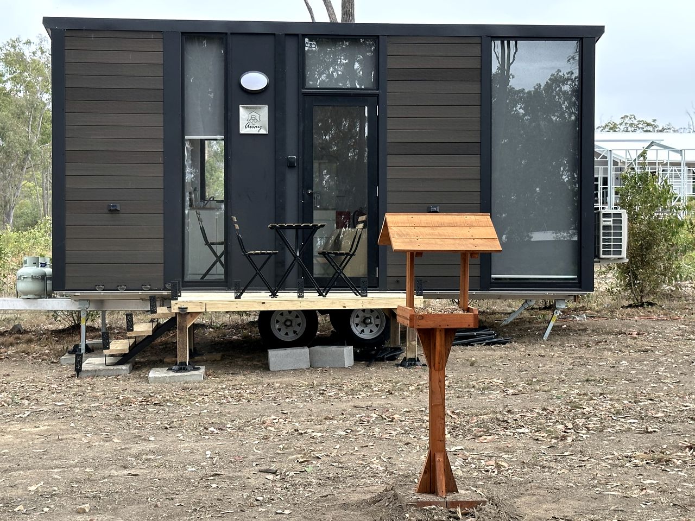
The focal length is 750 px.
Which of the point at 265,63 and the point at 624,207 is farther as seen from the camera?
the point at 624,207

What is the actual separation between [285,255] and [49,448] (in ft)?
10.6

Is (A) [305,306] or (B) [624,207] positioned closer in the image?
(A) [305,306]

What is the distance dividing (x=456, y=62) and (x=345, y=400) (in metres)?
3.56

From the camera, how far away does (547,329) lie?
7.84m

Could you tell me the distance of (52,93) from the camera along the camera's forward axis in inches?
269

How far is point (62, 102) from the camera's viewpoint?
268 inches

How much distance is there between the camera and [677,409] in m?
4.84

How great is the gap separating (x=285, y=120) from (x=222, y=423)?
3.29 metres

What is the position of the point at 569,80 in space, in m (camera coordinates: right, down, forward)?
(2.17, -1.77, 7.35)

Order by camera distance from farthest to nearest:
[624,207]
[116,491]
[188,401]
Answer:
[624,207], [188,401], [116,491]

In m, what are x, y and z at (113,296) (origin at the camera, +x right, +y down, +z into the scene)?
(-2.15, 0.33, 6.91)

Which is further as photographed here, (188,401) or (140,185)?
(140,185)

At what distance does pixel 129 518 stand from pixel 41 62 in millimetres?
28350

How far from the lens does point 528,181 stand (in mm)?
7297

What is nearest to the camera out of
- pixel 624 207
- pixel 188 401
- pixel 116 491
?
pixel 116 491

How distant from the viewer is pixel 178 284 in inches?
264

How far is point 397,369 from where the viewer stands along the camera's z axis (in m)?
6.44

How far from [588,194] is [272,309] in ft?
10.7

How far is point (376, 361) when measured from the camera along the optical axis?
6809 mm

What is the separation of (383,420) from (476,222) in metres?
1.73

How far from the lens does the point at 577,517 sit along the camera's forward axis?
307 cm

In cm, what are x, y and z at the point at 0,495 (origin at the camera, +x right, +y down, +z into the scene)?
(-156, 105, 337)
